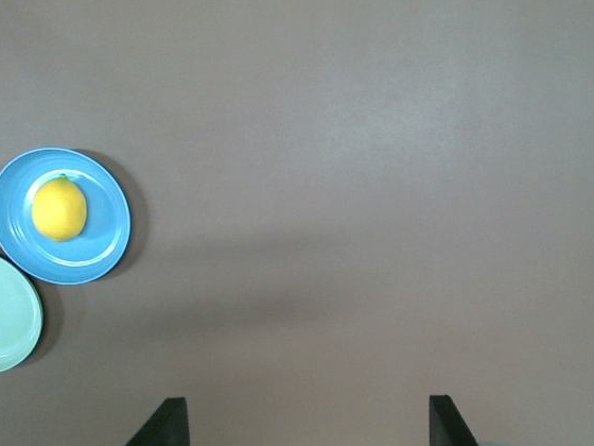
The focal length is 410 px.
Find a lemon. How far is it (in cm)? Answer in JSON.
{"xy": [59, 203], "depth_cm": 54.9}
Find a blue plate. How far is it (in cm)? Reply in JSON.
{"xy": [77, 260], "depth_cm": 60.8}
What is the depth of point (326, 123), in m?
0.587
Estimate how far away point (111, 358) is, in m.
0.648
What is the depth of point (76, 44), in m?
0.564
